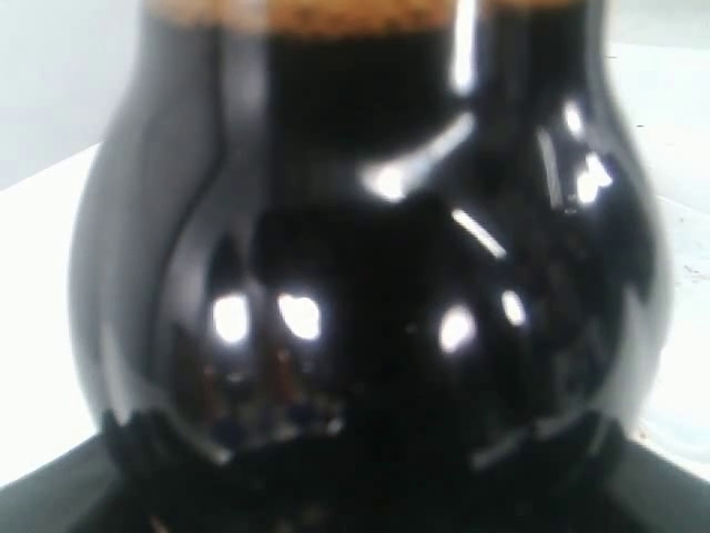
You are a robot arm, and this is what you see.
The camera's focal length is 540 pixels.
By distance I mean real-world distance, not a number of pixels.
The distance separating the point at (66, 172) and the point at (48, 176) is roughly 1.4 cm.
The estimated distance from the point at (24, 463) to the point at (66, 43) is 33.6 cm.
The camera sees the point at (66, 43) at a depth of 44.0 cm.
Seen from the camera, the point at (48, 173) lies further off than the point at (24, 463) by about 22.2 cm.
